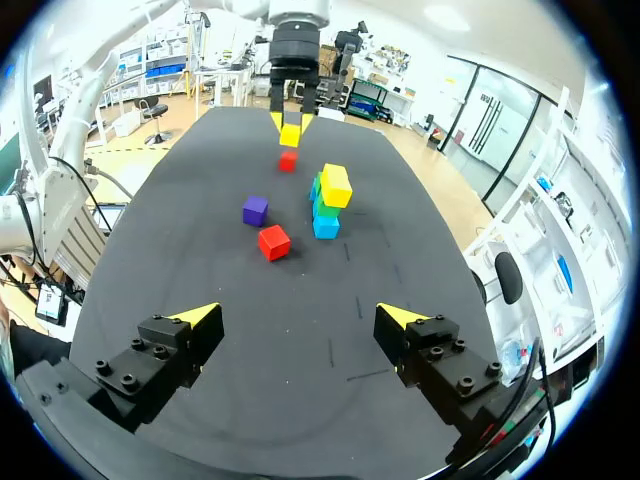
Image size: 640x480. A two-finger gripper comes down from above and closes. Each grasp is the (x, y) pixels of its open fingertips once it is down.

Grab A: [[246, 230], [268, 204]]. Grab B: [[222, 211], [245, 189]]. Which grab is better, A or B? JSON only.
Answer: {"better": "A", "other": "misses"}

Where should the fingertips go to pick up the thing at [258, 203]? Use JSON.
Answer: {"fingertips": [[239, 211], [272, 220]]}

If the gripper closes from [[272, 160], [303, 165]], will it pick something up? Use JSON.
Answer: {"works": true}

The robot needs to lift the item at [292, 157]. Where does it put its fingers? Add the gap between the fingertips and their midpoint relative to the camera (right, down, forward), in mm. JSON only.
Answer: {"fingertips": [[275, 162], [299, 166]], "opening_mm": 51, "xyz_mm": [-41, -144, 427]}

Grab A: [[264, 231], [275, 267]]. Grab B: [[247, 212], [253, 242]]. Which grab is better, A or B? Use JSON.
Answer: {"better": "A", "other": "finger_hits_object"}

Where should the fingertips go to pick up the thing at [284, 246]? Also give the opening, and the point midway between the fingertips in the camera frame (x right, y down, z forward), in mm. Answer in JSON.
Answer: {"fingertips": [[249, 260], [296, 238]], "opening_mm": 76, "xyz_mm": [-44, 21, 281]}

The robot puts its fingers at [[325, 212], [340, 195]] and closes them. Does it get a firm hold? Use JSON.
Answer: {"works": false, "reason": "finger_hits_object"}

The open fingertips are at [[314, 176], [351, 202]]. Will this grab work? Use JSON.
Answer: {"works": true}

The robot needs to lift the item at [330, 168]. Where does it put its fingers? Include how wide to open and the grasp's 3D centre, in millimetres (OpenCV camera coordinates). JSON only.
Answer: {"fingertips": [[308, 190], [354, 197]], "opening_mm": 70, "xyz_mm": [36, -56, 299]}

